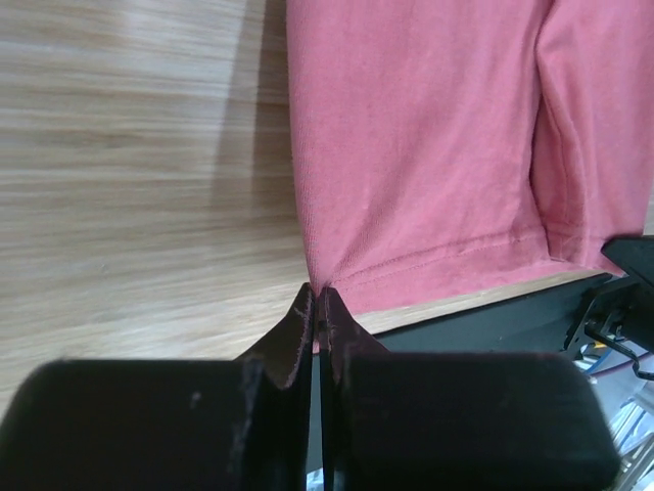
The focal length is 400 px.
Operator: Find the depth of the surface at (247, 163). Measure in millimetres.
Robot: 152 mm
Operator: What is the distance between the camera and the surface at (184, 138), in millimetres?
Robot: 137 mm
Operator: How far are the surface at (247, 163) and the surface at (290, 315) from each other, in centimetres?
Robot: 6.7 cm
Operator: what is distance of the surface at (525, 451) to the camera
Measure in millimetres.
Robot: 30 mm
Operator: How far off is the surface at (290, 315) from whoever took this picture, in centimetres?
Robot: 11.5 cm
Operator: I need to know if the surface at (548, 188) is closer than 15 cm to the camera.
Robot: Nope
